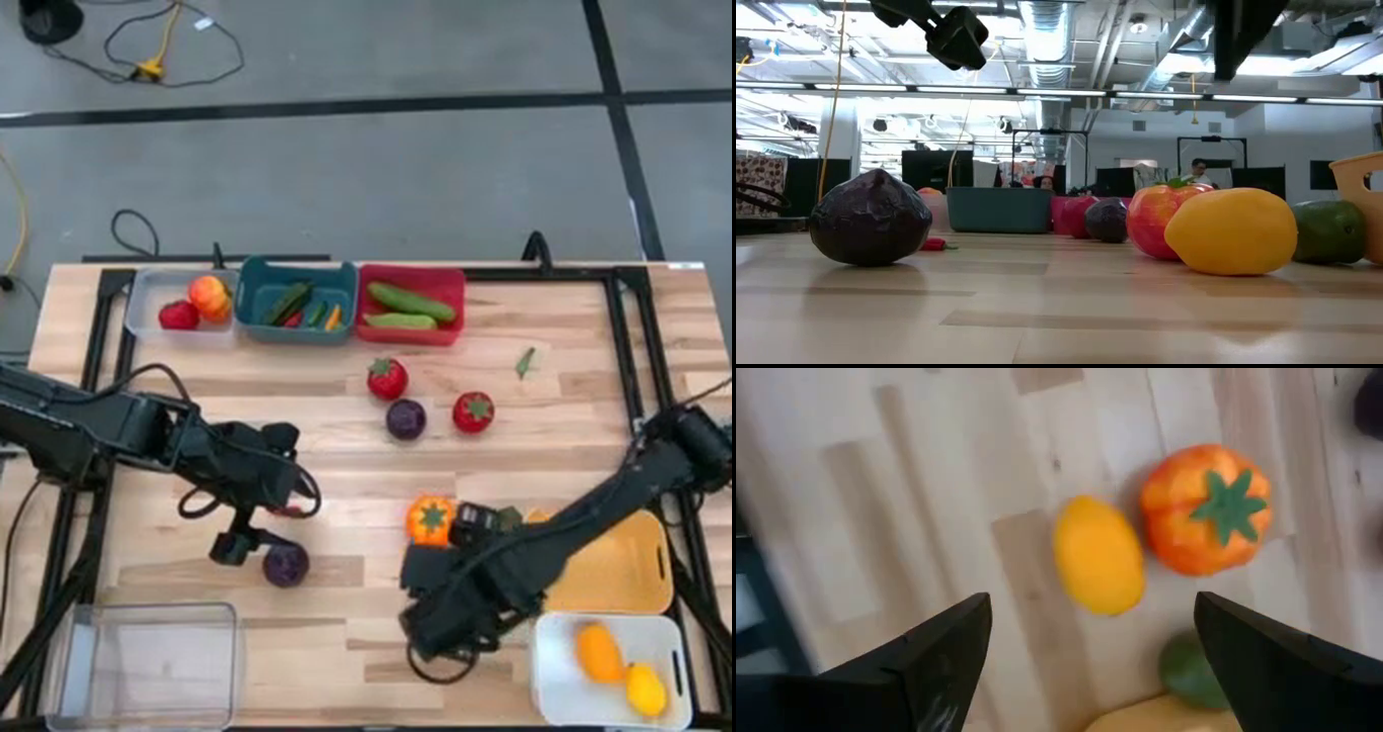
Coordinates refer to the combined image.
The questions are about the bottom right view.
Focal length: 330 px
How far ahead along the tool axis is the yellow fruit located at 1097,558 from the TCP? About 7.8cm, forward only.
